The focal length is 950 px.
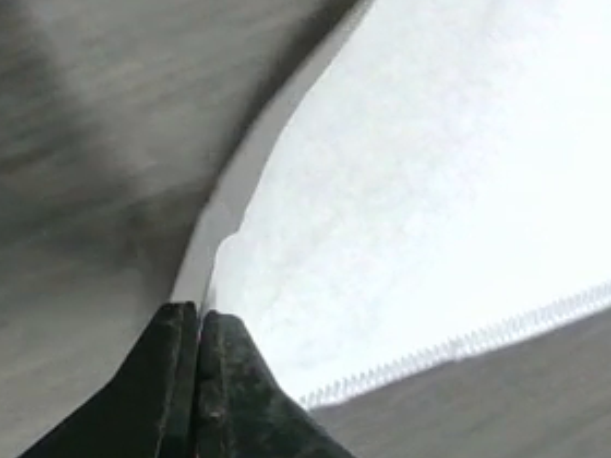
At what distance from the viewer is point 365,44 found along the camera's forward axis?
0.148m

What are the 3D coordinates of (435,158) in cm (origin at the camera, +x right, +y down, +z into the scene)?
(2.2, -1.2, 16.8)

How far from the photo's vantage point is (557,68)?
6.69 inches

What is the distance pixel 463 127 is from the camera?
167 millimetres

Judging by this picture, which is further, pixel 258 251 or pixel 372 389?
pixel 372 389

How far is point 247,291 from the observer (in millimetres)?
165

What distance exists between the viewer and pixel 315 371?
184 millimetres

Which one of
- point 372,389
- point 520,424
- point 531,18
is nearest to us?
point 531,18

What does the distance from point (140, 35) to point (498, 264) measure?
0.306 feet

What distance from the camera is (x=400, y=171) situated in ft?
0.545

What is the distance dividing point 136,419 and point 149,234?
0.197 ft

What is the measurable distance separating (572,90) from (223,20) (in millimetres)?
71

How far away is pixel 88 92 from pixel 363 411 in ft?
0.324

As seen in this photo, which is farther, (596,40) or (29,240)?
(596,40)

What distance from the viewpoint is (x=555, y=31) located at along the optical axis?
16.5 centimetres

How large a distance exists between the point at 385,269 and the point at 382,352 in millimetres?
22

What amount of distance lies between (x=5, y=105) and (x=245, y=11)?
0.037 metres

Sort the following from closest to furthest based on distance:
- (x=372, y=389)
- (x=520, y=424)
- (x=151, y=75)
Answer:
(x=151, y=75) → (x=372, y=389) → (x=520, y=424)

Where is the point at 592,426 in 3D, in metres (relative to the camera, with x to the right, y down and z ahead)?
(0.072, 0.050, 0.247)

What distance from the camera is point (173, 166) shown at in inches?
5.73

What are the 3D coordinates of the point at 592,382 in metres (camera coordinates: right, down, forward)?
(0.068, 0.037, 0.236)

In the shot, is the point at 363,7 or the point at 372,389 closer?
the point at 363,7

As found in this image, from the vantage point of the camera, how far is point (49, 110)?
131 mm
